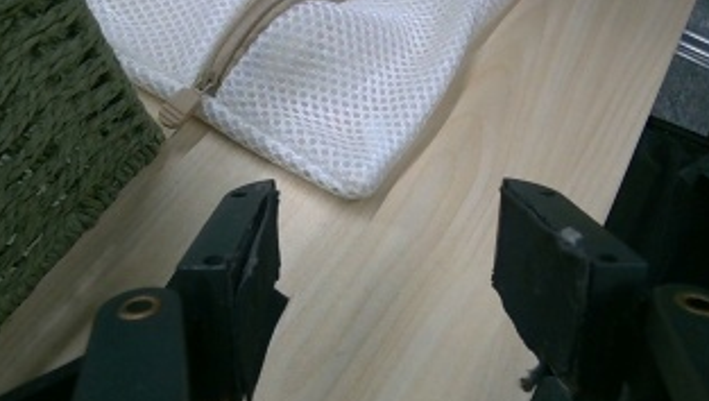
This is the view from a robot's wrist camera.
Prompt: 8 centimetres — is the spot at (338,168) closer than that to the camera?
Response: no

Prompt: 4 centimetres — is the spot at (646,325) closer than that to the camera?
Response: no

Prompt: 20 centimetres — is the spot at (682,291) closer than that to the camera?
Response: yes

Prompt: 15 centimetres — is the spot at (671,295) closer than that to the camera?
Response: yes

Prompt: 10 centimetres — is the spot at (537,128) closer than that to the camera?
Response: no

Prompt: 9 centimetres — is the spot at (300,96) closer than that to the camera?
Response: no

